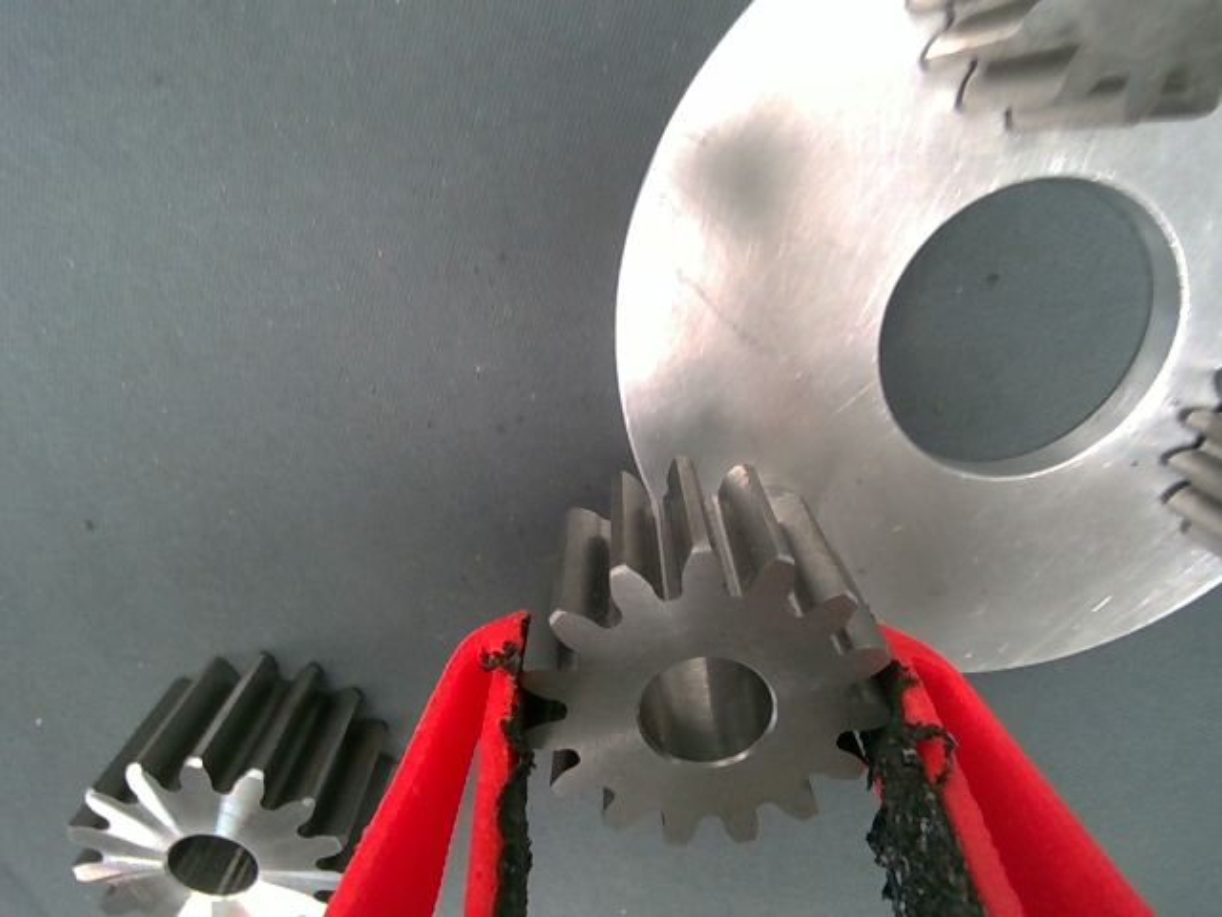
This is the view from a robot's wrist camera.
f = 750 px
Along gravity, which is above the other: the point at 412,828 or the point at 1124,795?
The point at 412,828 is higher.

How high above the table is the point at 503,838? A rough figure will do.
It's 79 mm up.

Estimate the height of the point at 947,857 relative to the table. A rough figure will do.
Its height is 81 mm.

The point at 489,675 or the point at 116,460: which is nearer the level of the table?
It's the point at 116,460.

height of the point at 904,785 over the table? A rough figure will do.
Its height is 73 mm.

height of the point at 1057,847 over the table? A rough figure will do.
It's 84 mm up.

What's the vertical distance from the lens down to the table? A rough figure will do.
The camera is at 129 mm.

